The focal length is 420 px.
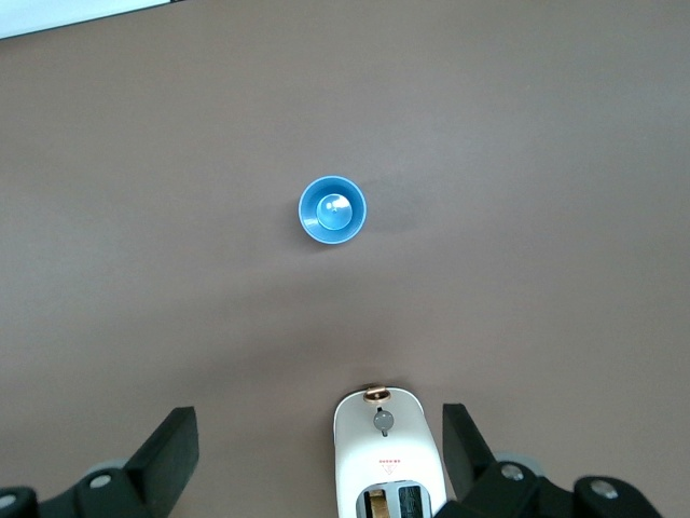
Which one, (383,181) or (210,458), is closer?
(383,181)

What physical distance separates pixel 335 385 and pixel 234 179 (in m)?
0.344

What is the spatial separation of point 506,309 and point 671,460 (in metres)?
0.362

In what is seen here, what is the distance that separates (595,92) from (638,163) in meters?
0.122

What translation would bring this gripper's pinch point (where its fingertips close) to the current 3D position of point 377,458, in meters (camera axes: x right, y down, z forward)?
(0.048, 0.183, 0.348)

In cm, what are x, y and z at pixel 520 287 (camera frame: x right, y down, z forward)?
(25.7, 4.0, 62.1)

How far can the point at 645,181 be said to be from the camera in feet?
1.984

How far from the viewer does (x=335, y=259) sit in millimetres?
620

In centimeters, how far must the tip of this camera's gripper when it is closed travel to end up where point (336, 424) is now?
47.5

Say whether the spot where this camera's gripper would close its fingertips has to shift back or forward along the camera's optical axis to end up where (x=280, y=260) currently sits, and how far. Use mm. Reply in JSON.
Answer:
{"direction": "forward", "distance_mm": 456}

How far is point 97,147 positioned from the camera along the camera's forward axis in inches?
23.77

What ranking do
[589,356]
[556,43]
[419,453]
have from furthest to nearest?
1. [589,356]
2. [556,43]
3. [419,453]

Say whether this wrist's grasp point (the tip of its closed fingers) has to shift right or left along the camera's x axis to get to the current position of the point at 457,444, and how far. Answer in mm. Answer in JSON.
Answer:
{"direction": "right", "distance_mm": 45}

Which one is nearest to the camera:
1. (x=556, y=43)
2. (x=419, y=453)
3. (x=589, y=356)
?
(x=419, y=453)

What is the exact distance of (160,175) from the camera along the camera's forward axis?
60.7 centimetres

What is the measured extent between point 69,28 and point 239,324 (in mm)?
487

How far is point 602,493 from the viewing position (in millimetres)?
94

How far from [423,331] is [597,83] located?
0.437m

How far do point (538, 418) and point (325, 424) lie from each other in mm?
332

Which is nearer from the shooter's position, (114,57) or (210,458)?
(114,57)

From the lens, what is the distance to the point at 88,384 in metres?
0.641

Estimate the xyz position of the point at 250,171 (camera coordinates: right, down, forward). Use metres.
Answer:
(-0.141, -0.130, 0.607)

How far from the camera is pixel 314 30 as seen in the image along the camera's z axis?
0.586m

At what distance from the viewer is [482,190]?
608mm

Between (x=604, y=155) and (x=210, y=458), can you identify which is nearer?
(x=604, y=155)

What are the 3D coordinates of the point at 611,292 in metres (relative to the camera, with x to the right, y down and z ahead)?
(0.397, 0.049, 0.622)

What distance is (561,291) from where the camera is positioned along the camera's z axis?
622 mm
